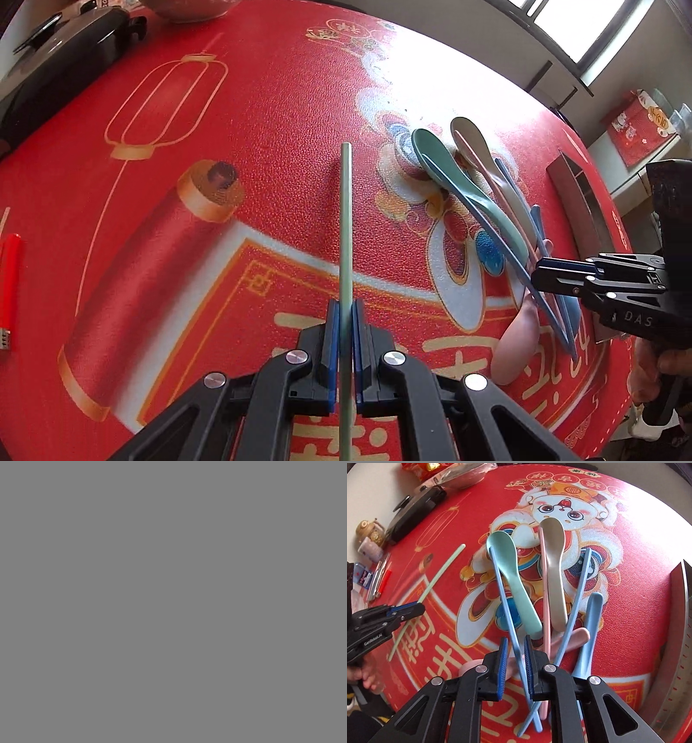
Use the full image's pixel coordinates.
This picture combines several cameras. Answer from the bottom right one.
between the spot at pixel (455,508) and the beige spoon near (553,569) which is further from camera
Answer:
The spot at pixel (455,508).
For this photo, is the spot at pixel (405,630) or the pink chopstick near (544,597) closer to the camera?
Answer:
The pink chopstick near (544,597).
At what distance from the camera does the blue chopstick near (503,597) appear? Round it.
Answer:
Around 15 centimeters.
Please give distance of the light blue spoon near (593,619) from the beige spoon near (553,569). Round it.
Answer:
Around 7 centimeters.
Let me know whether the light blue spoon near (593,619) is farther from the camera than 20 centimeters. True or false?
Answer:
False.
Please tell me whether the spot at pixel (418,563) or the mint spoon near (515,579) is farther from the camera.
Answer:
The spot at pixel (418,563).
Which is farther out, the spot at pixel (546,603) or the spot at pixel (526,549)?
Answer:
The spot at pixel (526,549).
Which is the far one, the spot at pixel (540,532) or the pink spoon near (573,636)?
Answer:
The spot at pixel (540,532).
